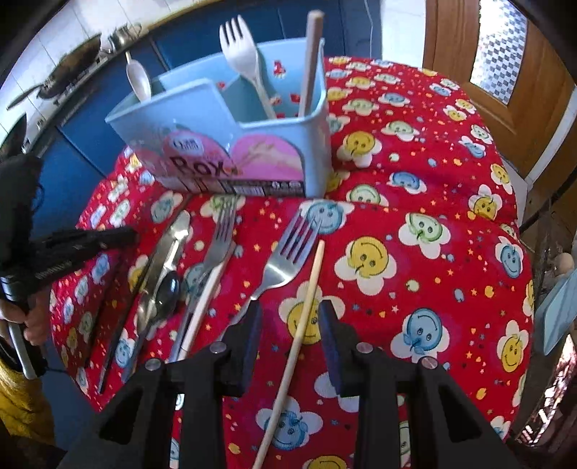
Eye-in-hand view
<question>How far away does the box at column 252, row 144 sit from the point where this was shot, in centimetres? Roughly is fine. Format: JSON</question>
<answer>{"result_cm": 13}</answer>
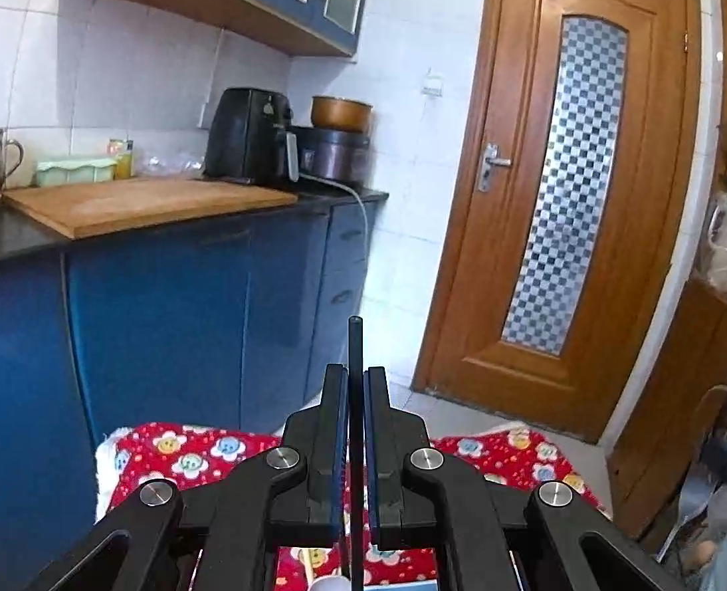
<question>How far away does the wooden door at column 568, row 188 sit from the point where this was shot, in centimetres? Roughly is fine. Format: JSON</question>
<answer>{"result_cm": 130}</answer>
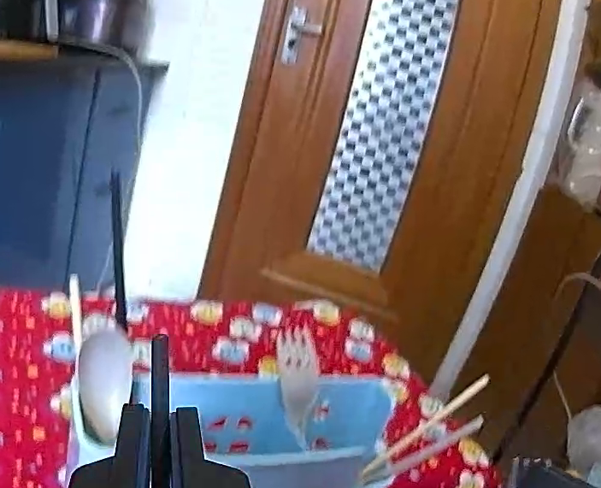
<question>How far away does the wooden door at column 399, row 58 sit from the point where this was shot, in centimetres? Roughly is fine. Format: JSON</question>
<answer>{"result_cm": 149}</answer>
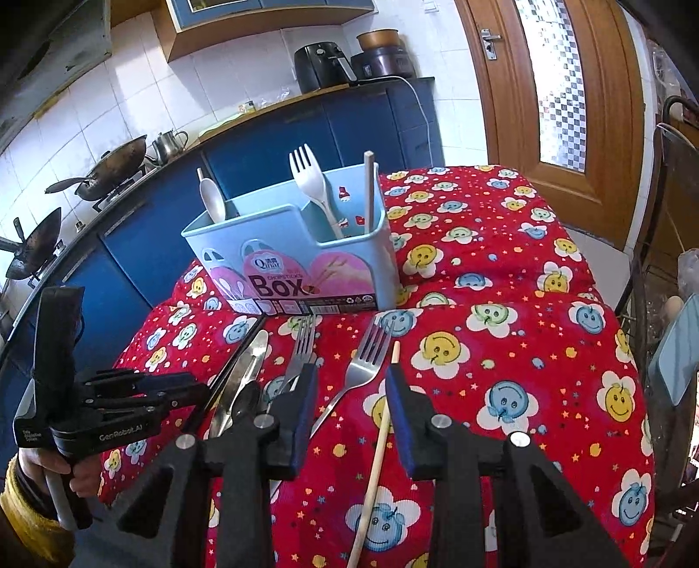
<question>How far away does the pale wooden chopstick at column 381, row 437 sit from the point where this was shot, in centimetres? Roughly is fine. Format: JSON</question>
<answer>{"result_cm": 14}</answer>
